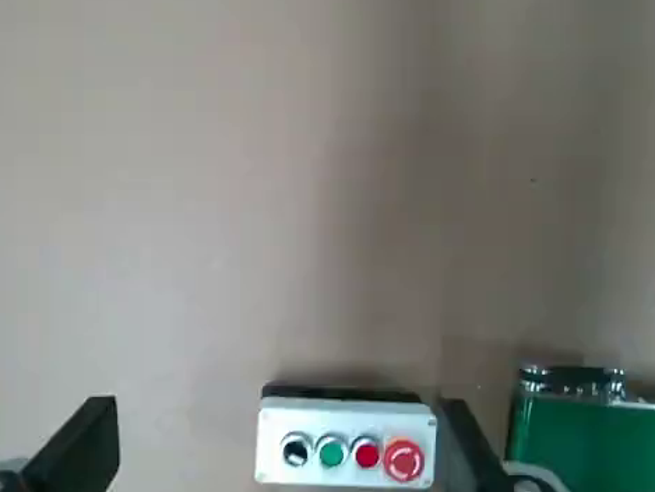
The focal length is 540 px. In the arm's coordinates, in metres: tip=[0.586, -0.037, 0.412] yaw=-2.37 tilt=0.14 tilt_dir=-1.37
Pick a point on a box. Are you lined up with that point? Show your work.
Box: pixel (344, 442)
Where the gripper would land: (278, 277)
Error right in the image ≈ 0.061 m
Error up in the image ≈ -0.148 m
Image right, in the arm's axes = (cos(yaw), sin(yaw)) = (cos(-2.37), sin(-2.37)) = (-0.717, -0.697)
Image up, in the arm's axes = (-sin(yaw), cos(yaw)) = (0.697, -0.717)
Move = error right × image right + error up × image up = 0.061 × (-0.717, -0.697) + (-0.148) × (0.697, -0.717) = (-0.147, 0.064) m
New position = tip + move = (0.586, -0.037) + (-0.147, 0.064) = (0.439, 0.027) m
Distance to move = √((-0.147)² + 0.064²) = 0.160 m
Lined up (within 0.02 m)? 0.160 ≥ 0.02, so no
